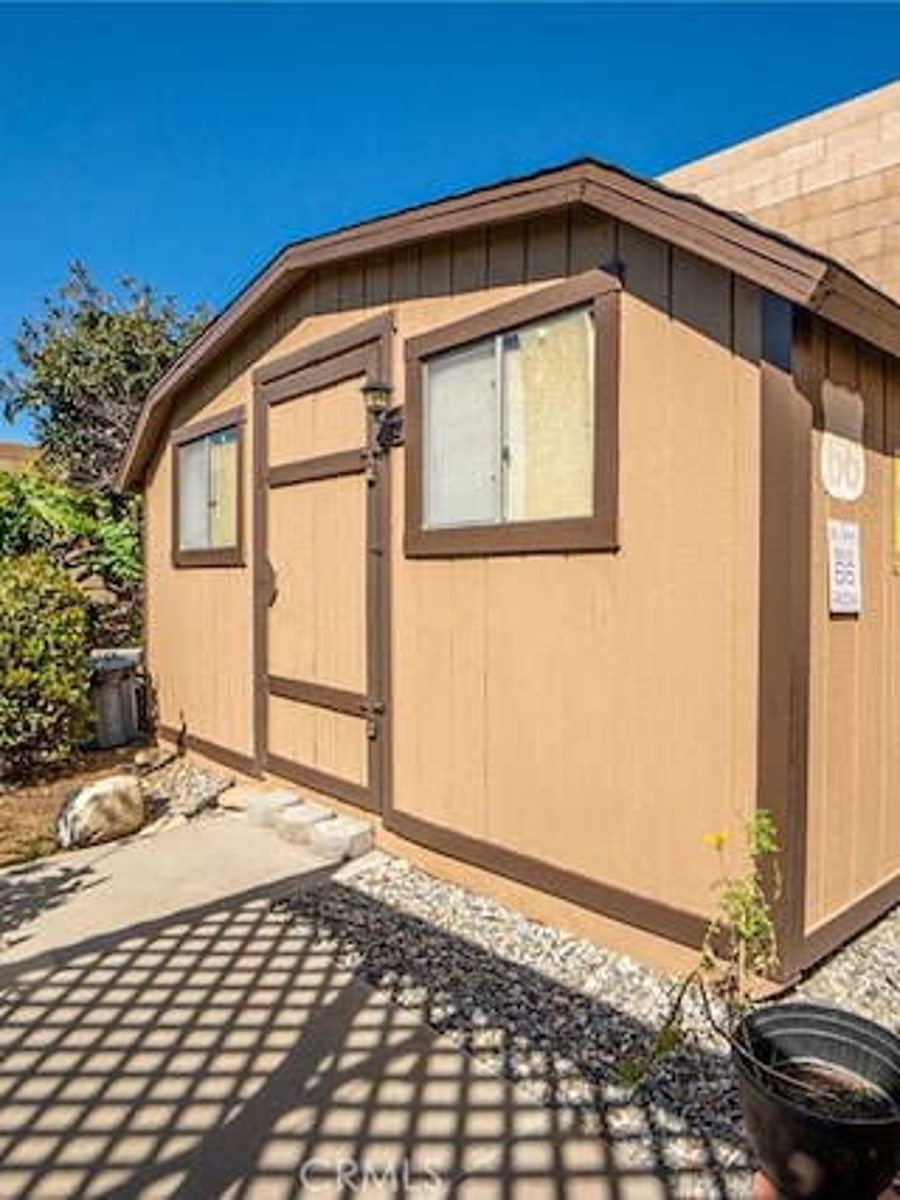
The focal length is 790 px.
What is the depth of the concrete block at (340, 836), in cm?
439.3
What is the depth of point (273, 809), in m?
4.99
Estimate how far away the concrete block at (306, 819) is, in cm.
467.4
